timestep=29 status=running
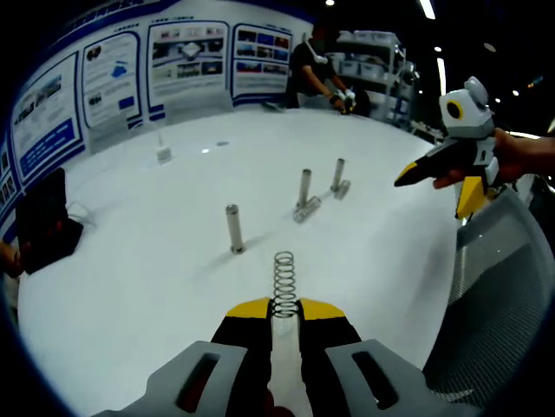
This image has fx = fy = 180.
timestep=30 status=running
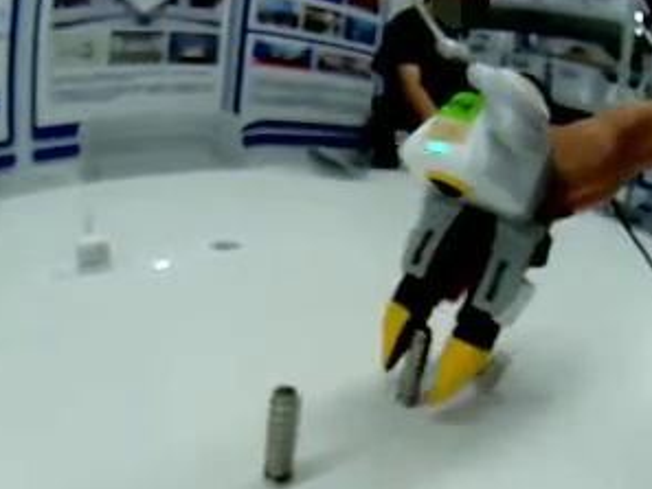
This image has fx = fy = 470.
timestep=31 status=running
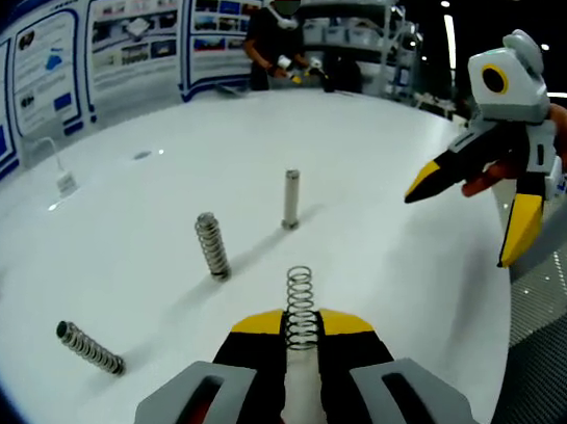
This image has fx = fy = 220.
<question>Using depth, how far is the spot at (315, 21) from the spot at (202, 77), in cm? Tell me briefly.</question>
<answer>Straight-line distance, the spot at (315, 21) to the spot at (202, 77): 159.3cm.</answer>
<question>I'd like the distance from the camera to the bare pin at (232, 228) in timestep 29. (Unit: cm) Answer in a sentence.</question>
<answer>From where the picture was taken, the bare pin at (232, 228) in timestep 29 is about 17.1cm away.</answer>
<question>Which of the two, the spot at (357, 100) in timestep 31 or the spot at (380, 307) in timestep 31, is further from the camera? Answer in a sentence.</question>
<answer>Of the spot at (357, 100) in timestep 31 and the spot at (380, 307) in timestep 31, the camera is farther from the spot at (357, 100) in timestep 31.</answer>
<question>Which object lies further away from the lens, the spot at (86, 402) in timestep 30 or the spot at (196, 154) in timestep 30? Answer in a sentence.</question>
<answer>Of the spot at (86, 402) in timestep 30 and the spot at (196, 154) in timestep 30, the one with the larger depth is the spot at (196, 154) in timestep 30.</answer>
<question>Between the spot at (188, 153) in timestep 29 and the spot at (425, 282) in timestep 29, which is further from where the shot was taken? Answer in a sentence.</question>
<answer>Of the spot at (425, 282) in timestep 29 and the spot at (188, 153) in timestep 29, the one sitting further away is the spot at (188, 153) in timestep 29.</answer>
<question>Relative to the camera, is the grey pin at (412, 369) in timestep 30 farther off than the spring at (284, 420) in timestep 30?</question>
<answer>Yes</answer>
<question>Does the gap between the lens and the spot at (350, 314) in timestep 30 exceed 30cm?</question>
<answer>Yes</answer>
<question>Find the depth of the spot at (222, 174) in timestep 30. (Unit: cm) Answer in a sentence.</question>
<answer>Measured from the camera, the spot at (222, 174) in timestep 30 is 112.4cm away.</answer>
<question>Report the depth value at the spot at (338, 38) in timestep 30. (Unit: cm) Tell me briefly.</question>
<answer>The depth of the spot at (338, 38) in timestep 30 is 257.0cm.</answer>
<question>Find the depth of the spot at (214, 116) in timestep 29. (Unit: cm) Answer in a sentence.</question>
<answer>From the lens, the spot at (214, 116) in timestep 29 is about 89.3cm away.</answer>
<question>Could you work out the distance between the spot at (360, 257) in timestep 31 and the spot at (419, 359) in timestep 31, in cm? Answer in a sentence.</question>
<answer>Between the spot at (360, 257) in timestep 31 and the spot at (419, 359) in timestep 31, the distance is 10.3cm.</answer>
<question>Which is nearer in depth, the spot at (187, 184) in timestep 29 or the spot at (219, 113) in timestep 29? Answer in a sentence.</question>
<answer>Comparing how far the spot at (187, 184) in timestep 29 and the spot at (219, 113) in timestep 29 are from the camera, the nearer is the spot at (187, 184) in timestep 29.</answer>
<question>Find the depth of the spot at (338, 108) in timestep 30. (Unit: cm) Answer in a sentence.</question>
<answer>The camera sees the spot at (338, 108) in timestep 30 at a depth of 273.0cm.</answer>
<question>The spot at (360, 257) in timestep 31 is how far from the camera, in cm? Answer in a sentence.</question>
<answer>Seen from the camera, the spot at (360, 257) in timestep 31 lies at a depth of 18.3cm.</answer>
